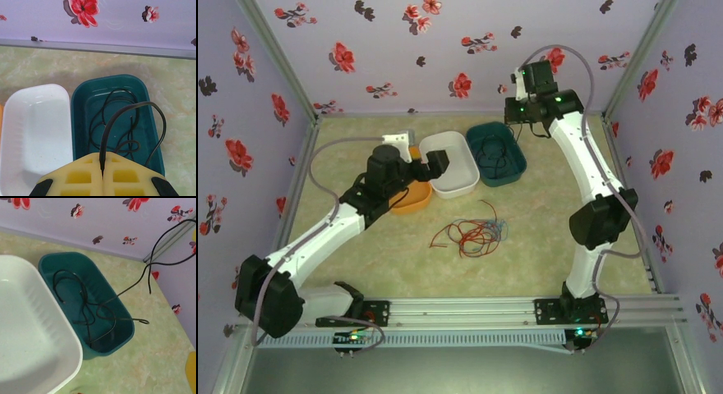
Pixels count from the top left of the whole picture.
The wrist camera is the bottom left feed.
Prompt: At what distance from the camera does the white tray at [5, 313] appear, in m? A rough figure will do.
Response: 0.35m

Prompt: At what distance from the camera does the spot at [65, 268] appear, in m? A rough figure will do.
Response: 0.48m

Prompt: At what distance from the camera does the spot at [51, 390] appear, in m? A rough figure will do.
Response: 0.26m

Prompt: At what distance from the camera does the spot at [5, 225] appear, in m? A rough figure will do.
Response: 0.48m

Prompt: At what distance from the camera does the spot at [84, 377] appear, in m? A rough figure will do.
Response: 0.37m

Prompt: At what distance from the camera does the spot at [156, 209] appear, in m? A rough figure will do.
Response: 0.64m

